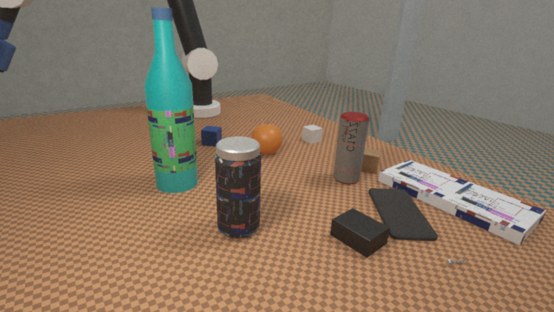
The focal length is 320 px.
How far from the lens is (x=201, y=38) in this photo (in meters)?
0.936

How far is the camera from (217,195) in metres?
0.453

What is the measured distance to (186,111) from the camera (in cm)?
53.7

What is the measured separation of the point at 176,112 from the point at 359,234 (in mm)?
338

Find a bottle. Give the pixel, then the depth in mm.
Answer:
(170,111), 521 mm

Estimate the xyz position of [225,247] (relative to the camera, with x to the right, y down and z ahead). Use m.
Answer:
(-0.072, 0.126, 0.449)

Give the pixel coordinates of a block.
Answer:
[211, 135]

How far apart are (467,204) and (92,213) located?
607mm

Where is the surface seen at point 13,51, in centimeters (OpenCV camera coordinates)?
(-62.1, -24.6, 76.3)

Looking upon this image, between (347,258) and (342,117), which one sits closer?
(347,258)

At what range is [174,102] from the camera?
0.519 m

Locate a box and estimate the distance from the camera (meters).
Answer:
[465, 200], 0.553 meters

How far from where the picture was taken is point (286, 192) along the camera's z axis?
59.6 centimetres

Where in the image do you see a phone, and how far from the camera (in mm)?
(401, 215), 527 mm

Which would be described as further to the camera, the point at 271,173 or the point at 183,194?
the point at 271,173

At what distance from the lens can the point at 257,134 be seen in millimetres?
723

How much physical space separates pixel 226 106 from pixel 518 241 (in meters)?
0.900

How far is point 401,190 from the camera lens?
1.980ft

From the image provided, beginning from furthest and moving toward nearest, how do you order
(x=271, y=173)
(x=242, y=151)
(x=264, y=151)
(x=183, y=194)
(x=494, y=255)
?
(x=264, y=151) → (x=271, y=173) → (x=183, y=194) → (x=494, y=255) → (x=242, y=151)

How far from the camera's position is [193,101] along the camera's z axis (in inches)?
39.43

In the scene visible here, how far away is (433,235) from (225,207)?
0.308 metres
